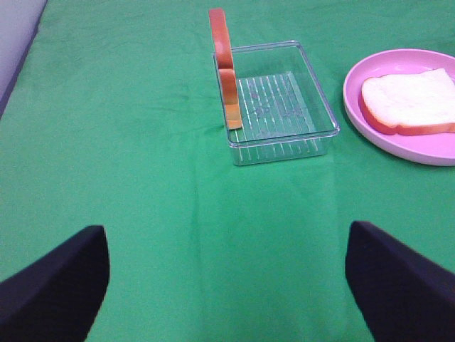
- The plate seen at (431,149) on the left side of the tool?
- nope
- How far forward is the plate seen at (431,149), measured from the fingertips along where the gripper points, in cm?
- 31.0cm
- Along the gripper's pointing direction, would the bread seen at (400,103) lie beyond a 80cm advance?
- nope
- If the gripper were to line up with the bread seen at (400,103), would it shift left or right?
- right
